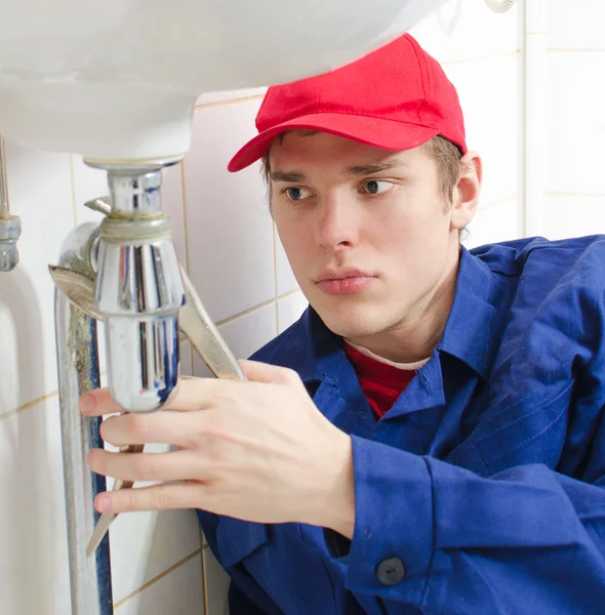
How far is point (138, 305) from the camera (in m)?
0.598
